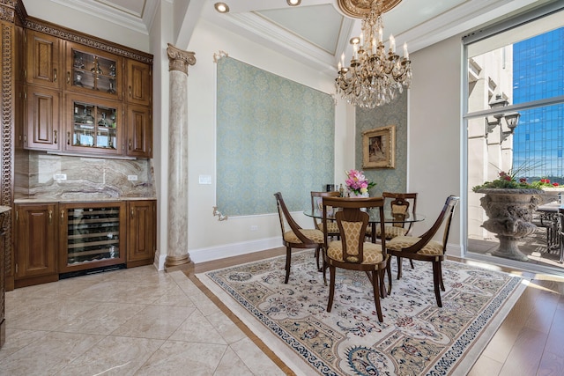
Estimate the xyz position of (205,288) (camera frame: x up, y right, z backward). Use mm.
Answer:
(-1101, -835, -2619)

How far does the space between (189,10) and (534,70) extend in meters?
4.82

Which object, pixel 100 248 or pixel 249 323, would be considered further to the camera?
pixel 100 248

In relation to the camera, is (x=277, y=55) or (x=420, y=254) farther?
(x=277, y=55)

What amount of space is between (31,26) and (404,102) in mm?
5549

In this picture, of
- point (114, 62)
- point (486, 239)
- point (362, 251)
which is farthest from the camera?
point (486, 239)

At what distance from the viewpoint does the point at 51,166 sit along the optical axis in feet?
10.4

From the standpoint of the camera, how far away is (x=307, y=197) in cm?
494

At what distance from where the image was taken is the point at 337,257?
2.14 m

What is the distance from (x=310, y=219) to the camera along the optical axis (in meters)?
5.07

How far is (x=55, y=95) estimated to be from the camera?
9.51 feet

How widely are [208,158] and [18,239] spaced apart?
223 cm

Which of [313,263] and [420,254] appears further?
[313,263]

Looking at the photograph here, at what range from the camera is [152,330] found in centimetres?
186

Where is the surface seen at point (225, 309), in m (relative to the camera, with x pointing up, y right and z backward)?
(-1.11, -0.52, -2.19)

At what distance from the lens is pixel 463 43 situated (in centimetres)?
393

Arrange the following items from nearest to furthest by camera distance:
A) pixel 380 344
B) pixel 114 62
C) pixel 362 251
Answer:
pixel 380 344
pixel 362 251
pixel 114 62

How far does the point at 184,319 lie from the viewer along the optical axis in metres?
2.02

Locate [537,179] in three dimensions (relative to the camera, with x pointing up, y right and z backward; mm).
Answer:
(126, 3653, -3422)

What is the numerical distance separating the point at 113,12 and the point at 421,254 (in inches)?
197

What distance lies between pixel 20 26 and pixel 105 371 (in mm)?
3643

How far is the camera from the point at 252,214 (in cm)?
414

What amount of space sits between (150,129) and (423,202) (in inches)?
186
